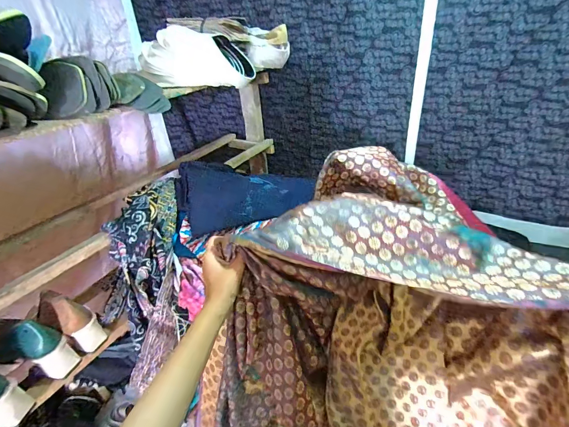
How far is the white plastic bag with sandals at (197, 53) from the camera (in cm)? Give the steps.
Edges: (139, 61), (251, 62)
Real size ≈ 27.5 cm
Apparent size = √((251 - 139)² + (62 - 61)²) = 112 px
Focal length ≈ 310 px
Depth = focal length · real size / apparent size = 310 · 27.5 / 112 = 76.1 cm
